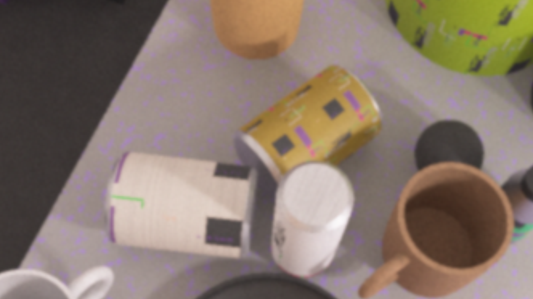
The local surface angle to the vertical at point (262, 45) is 2°.
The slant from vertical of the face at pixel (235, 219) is 61°.
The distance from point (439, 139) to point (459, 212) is 6.8 cm.
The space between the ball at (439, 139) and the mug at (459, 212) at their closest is 0.7 cm.
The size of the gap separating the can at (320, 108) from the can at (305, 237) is 0.5 cm.
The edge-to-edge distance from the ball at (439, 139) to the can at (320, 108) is 3.3 cm.
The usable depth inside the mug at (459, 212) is 8.8 cm.
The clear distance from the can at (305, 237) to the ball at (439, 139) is 9.1 cm.
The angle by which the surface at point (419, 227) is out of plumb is 90°.
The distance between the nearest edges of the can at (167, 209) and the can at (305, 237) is 1.8 cm.
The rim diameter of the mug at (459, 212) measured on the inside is 7.9 cm.
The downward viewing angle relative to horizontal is 67°.
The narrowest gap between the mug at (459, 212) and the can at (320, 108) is 5.7 cm.
